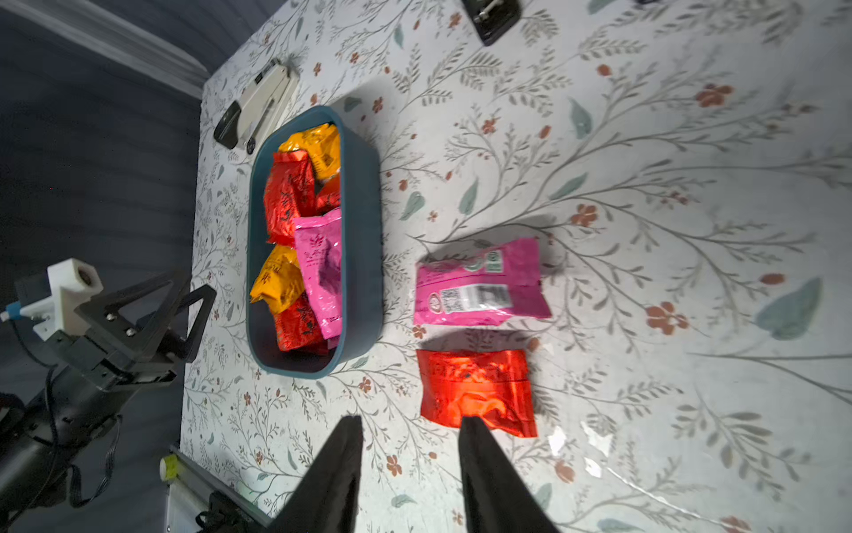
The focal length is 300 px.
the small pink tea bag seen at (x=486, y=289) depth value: 195 mm.
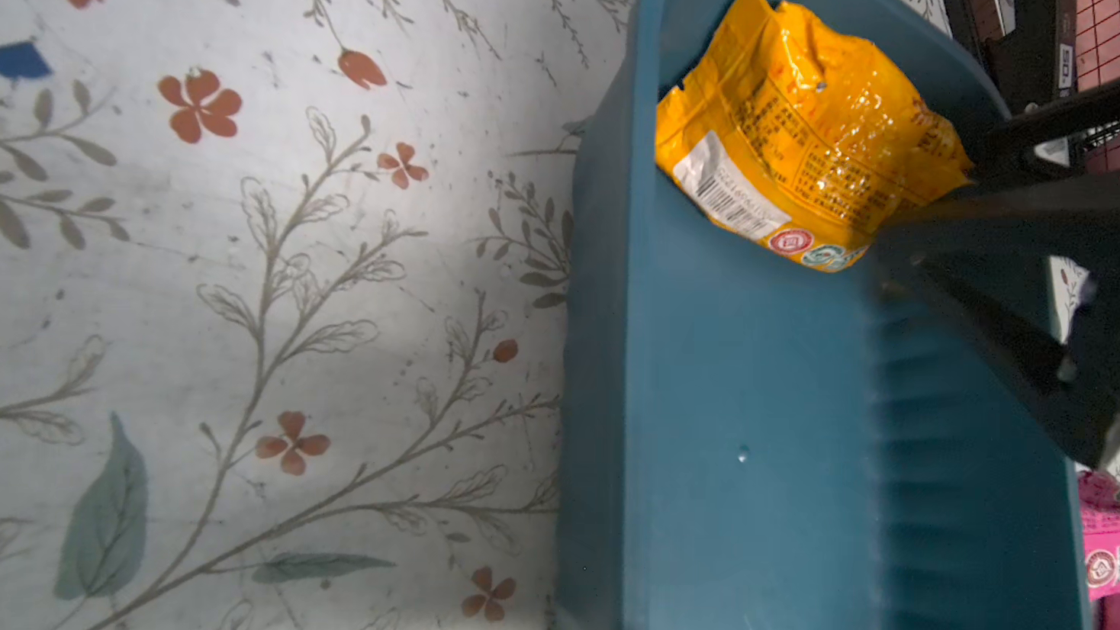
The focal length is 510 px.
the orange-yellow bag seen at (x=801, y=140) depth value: 157 mm.
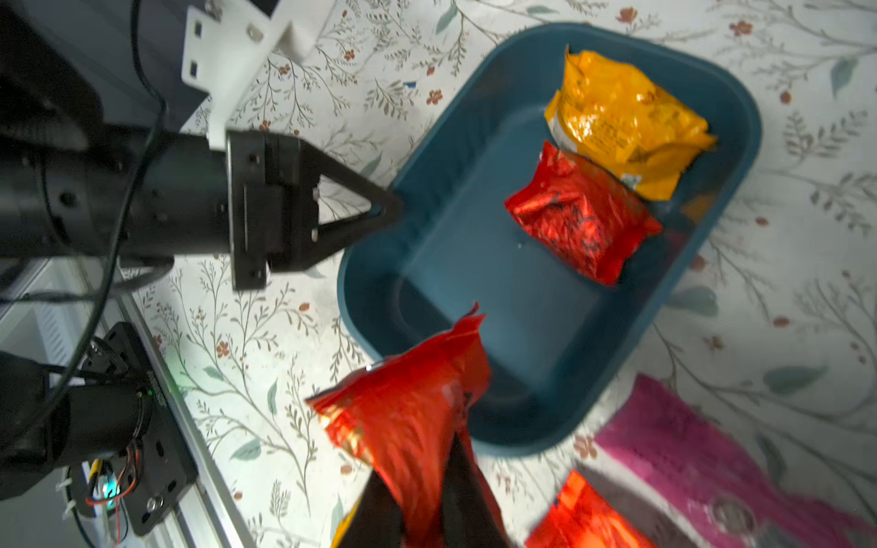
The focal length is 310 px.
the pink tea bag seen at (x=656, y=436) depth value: 173 mm.
